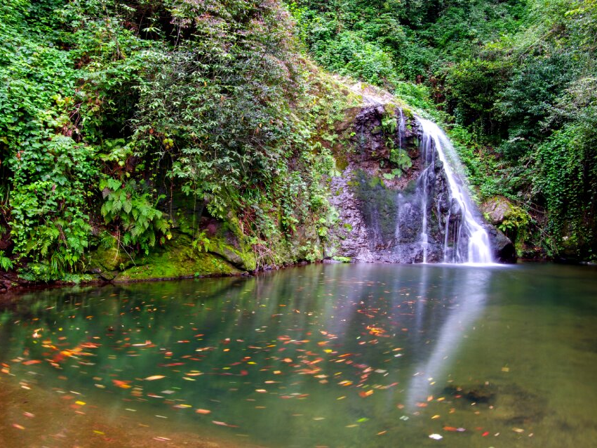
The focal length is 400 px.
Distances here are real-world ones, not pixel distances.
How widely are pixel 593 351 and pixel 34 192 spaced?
9.17 m

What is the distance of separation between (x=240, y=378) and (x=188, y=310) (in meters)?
2.72

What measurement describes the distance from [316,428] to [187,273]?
6826 millimetres

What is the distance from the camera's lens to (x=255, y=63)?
941 centimetres

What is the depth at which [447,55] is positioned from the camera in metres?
24.1

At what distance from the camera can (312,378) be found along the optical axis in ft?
13.0

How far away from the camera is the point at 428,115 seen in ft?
64.4

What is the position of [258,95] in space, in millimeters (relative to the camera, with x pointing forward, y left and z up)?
(9597, 953, 3093)

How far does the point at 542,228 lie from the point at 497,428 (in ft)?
53.5

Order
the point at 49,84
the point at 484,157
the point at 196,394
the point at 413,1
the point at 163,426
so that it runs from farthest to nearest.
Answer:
the point at 413,1
the point at 484,157
the point at 49,84
the point at 196,394
the point at 163,426

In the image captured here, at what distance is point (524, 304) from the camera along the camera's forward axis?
23.9 feet

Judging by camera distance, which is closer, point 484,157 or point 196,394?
point 196,394

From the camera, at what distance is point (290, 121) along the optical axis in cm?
1138

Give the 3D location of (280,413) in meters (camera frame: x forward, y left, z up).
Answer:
(3.25, 0.15, -1.54)

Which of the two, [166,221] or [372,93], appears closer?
[166,221]

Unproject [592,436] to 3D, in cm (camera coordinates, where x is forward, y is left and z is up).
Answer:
(287, -217, -156)

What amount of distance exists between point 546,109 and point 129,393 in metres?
20.0

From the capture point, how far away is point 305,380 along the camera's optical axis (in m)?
3.89

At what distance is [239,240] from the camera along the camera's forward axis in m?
10.2

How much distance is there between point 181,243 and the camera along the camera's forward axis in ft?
30.7

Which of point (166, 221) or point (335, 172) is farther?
point (335, 172)

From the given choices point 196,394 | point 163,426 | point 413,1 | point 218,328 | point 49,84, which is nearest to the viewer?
point 163,426

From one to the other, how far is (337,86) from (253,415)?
1556 centimetres
